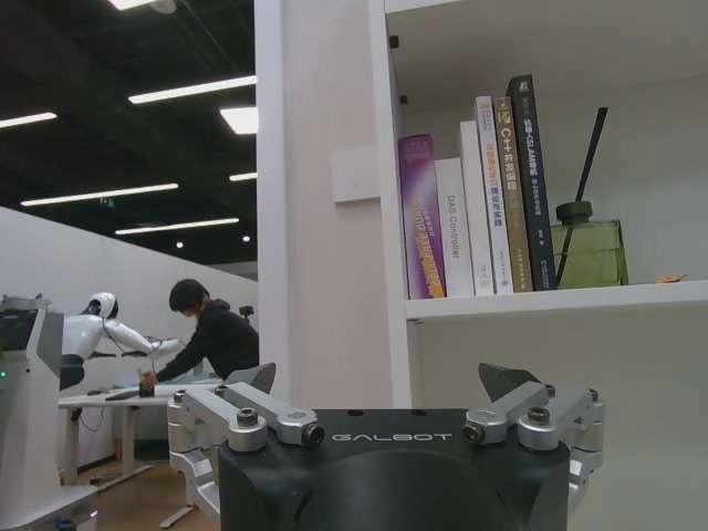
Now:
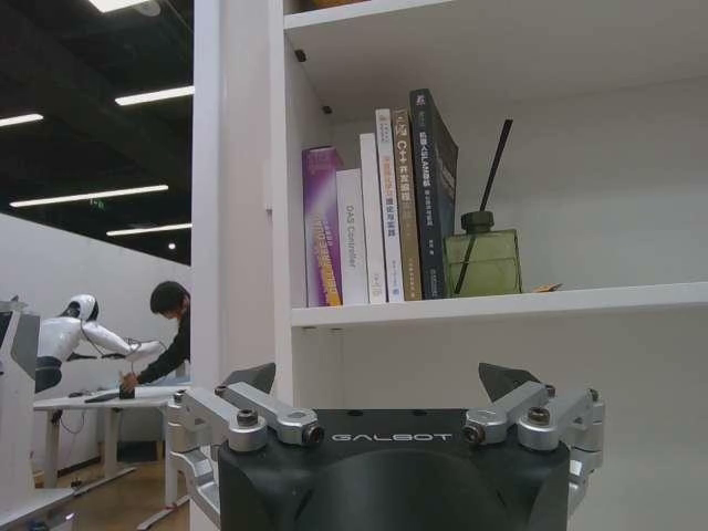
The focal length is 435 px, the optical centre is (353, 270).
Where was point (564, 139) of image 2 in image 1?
[648, 129]
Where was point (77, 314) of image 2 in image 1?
[98, 312]
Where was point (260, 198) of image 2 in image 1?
[330, 191]
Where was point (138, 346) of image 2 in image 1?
[160, 344]
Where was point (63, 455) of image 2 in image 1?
[82, 452]
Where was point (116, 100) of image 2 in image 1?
[130, 98]
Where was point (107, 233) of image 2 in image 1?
[116, 232]
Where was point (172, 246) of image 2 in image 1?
[179, 245]
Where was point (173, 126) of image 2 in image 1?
[183, 125]
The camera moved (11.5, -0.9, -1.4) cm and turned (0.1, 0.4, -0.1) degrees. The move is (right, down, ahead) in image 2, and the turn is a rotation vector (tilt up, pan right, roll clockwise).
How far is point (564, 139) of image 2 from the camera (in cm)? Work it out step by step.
Match in image 1: (648, 129)
Lens distortion: small
Corrected for the turn = (648, 129) rotated by (-0.1, -0.4, 0.1) degrees = (644, 131)
Parallax in x = 644 − 564 = 80 px
Pixels from centre = 644 − 353 = 291 px
Depth = (focal length × move right − pixels from centre × move ahead) / parallax = (435 × 11.5 − 291 × (-1.4)) / 80 = (5002.5 − (-407.4)) / 80 = 5409.9 / 80 = 67.6 cm
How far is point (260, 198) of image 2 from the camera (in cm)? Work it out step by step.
Match in image 1: (330, 191)
Lens distortion: small
Corrected for the turn = (330, 191) rotated by (-0.1, -0.4, 0.1) degrees = (327, 192)
Parallax in x = 327 − 260 = 67 px
Pixels from centre = 327 − 353 = -26 px
Depth = (focal length × move right − pixels from centre × move ahead) / parallax = (435 × 11.5 − (-26) × (-1.4)) / 67 = (5002.5 − 36.4) / 67 = 4966.1 / 67 = 74.1 cm
